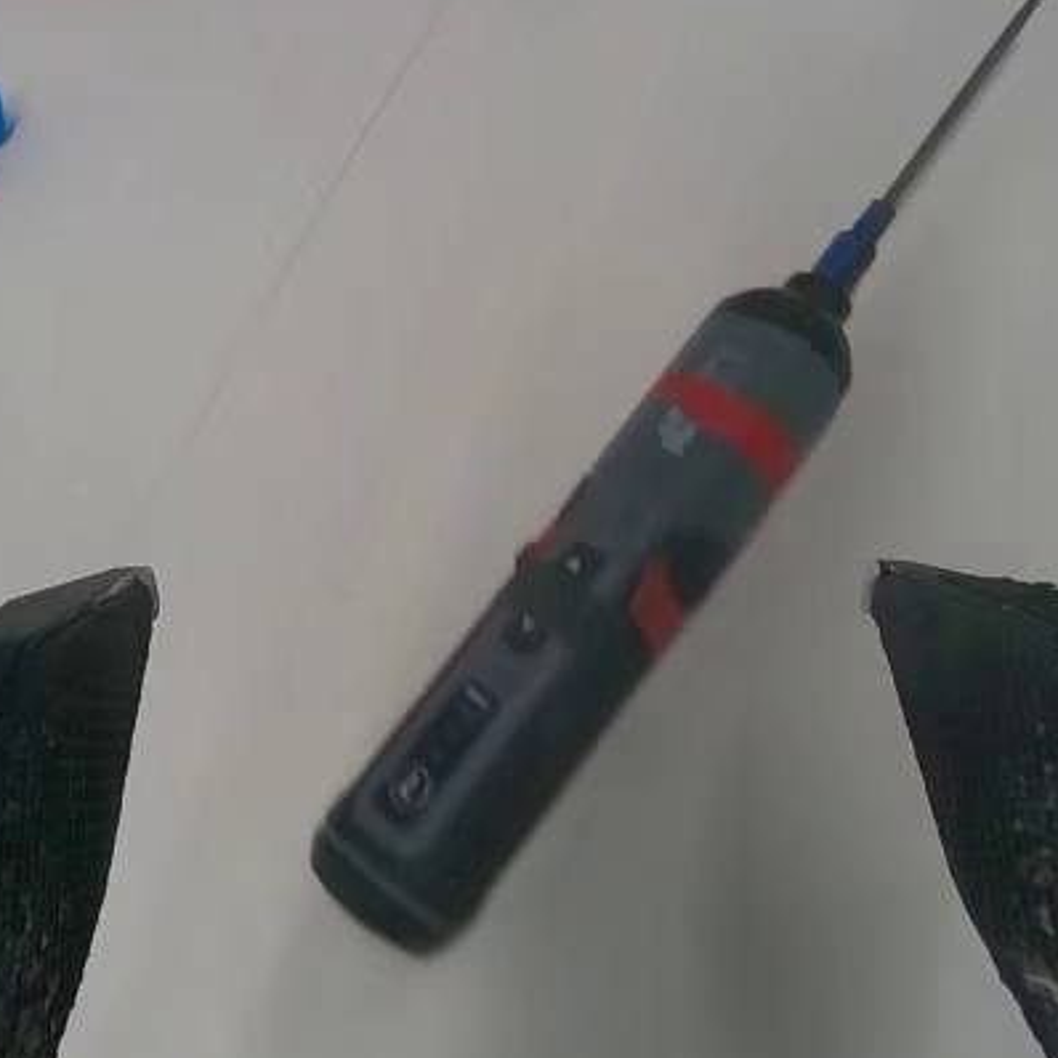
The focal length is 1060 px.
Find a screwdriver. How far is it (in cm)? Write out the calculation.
Location: (413, 846)
Endpoints: (638, 410), (767, 504)
Span in pixels = √((767 − 638)² + (504 − 410)²) = 160 px
True span ≈ 3.1 cm
Distance = focal length × true span / span in pixels = 1060 × 3.1 / 160 = 20.5 cm
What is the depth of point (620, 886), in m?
0.204
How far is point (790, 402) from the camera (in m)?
0.201
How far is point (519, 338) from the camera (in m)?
0.280
